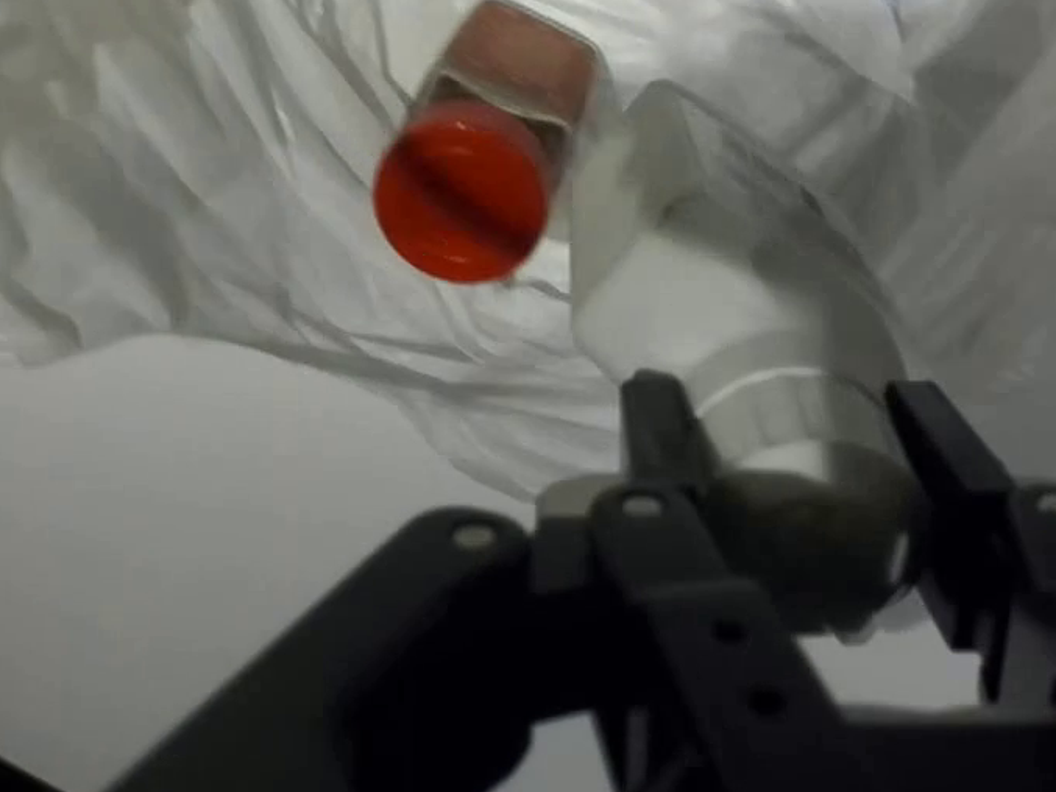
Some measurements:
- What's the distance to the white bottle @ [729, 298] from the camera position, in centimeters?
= 16.5
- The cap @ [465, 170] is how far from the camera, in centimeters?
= 27.4
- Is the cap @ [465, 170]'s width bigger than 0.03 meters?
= yes
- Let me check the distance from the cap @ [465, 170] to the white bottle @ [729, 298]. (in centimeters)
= 12.3
